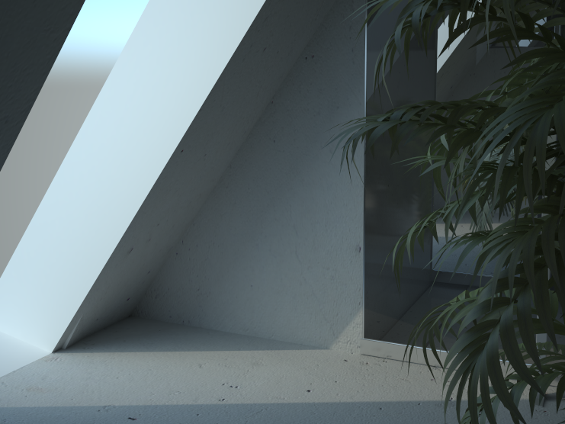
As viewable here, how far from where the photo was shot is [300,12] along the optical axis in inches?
82.3

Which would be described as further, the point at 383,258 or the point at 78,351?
the point at 78,351

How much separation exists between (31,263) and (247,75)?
1.04 meters

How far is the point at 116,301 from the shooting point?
2600mm

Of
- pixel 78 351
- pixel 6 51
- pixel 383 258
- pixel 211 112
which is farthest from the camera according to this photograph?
pixel 78 351

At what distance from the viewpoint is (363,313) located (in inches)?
93.6

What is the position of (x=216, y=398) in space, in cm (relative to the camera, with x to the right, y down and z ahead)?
(-20, 56, 208)

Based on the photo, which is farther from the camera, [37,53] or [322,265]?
[322,265]

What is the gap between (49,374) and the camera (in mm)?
2273

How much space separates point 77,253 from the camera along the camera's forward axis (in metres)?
2.33

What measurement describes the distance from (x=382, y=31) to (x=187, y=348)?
1.31 meters

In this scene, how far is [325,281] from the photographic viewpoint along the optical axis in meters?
2.42

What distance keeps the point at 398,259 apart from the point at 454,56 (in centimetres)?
117

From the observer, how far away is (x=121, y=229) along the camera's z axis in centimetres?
223

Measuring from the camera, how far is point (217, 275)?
2622mm

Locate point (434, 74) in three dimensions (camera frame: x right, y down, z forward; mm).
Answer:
(487, -439, 2130)

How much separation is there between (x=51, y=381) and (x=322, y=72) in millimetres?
1351

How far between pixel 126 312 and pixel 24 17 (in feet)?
5.66

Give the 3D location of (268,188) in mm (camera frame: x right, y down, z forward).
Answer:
(-52, -85, 2463)

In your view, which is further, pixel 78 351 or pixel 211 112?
pixel 78 351

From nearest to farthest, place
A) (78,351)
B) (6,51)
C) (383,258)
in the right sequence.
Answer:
1. (6,51)
2. (383,258)
3. (78,351)

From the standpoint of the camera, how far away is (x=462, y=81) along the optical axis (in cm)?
210

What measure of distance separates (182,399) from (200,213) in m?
0.78
